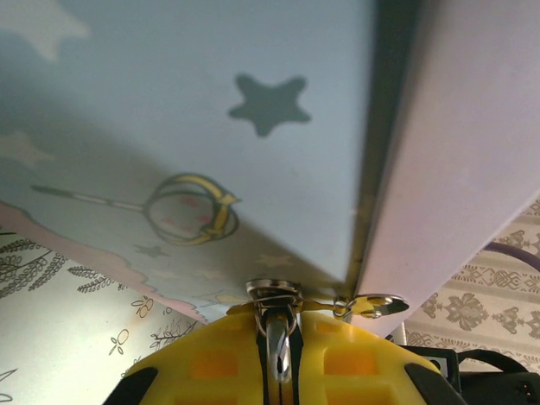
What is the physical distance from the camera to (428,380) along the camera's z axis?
0.190 ft

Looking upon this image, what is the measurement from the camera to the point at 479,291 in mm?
615

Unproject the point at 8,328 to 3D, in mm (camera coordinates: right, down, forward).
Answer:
(-64, 31, 82)

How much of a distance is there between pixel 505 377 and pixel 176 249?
23.7 cm

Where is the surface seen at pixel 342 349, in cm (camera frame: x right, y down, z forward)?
(1.5, 3.1, 7.1)

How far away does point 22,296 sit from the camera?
0.277ft

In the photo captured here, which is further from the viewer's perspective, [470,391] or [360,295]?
[470,391]

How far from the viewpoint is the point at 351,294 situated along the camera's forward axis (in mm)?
82

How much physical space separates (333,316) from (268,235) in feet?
0.138

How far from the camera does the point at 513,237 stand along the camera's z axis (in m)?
0.615

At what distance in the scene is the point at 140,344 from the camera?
0.448ft

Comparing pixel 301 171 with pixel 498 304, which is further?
pixel 498 304

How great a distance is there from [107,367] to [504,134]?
0.441ft

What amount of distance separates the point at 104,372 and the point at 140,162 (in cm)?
10.5

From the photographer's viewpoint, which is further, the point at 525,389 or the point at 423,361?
the point at 525,389

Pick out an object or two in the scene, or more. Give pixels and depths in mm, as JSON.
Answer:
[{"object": "key", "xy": [280, 341], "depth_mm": 64}, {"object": "pale blue cartoon tin", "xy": [168, 100], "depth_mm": 39}]

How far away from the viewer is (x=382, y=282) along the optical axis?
0.244ft

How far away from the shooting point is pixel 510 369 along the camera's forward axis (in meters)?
0.217
